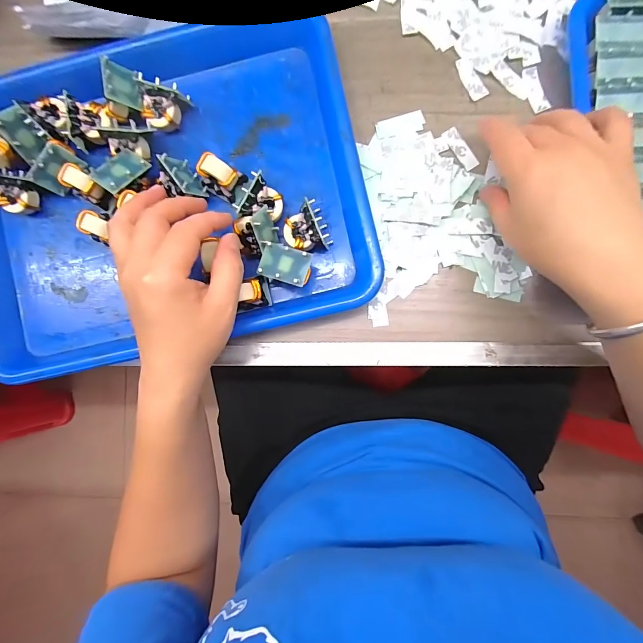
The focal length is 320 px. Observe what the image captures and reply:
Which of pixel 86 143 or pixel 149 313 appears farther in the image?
pixel 86 143

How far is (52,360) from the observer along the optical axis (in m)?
0.269

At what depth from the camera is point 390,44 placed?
274 millimetres

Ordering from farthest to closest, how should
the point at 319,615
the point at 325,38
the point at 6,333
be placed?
the point at 6,333 > the point at 325,38 > the point at 319,615

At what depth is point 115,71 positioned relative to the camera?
0.834 feet

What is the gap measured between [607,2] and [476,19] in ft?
0.287

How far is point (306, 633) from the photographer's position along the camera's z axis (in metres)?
0.157

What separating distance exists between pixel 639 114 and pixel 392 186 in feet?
0.582

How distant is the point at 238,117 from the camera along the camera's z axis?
27.9cm

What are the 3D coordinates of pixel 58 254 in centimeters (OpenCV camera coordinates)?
(-23.3, -5.9, 28.4)

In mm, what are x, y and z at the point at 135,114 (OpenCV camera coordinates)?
(-155, -173, 267)

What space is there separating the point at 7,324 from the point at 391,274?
12.97 inches

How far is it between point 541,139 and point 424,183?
0.081m

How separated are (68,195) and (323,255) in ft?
0.744

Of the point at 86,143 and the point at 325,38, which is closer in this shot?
the point at 325,38

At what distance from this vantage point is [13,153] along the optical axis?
25.8 centimetres

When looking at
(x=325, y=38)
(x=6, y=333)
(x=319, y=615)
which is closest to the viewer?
(x=319, y=615)

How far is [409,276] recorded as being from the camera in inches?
10.50

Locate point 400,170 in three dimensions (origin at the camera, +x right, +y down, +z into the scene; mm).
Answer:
(65, -125, 265)

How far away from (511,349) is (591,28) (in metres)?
0.246

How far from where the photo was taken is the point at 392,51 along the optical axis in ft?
0.899

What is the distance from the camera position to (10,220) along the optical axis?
28.3 centimetres
